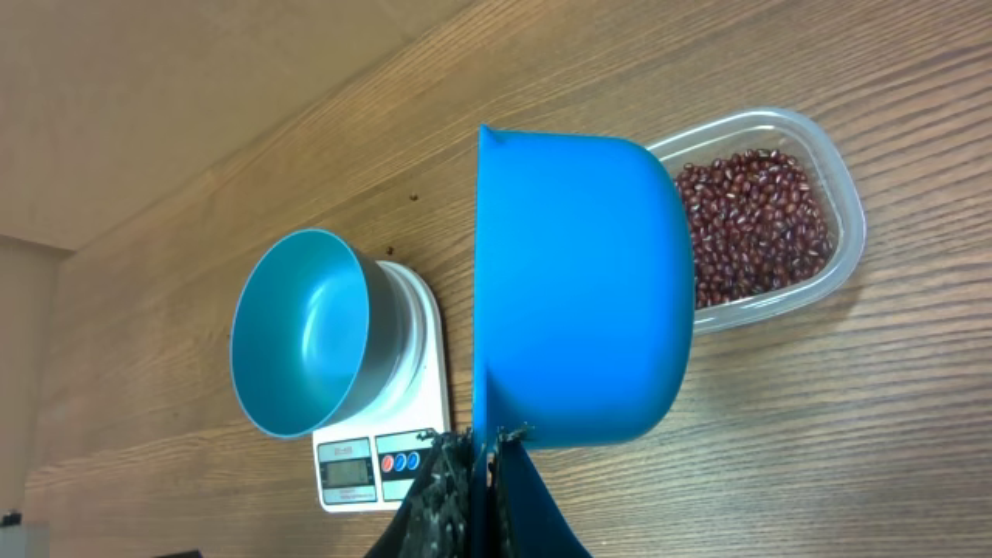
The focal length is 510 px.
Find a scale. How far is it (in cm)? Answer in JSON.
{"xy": [374, 447], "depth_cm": 43.7}
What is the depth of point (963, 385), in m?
0.266
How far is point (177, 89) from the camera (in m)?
0.582
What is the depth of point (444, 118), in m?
0.505
